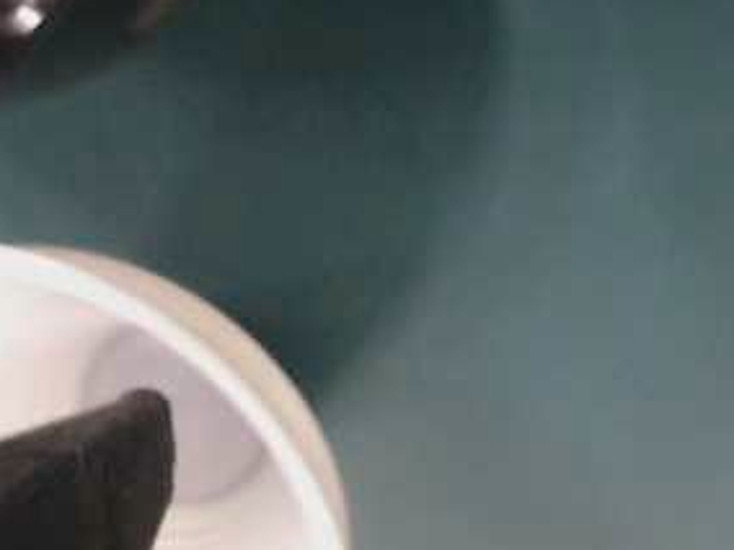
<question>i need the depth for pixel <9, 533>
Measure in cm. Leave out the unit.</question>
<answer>9.2</answer>
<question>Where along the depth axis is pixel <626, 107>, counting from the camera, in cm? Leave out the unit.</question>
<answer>22.2</answer>
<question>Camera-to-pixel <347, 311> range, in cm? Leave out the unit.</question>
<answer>23.3</answer>
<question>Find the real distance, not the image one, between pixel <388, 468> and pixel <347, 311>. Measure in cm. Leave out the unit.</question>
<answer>2.4</answer>
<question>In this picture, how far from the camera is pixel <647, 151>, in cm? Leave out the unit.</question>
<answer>22.3</answer>
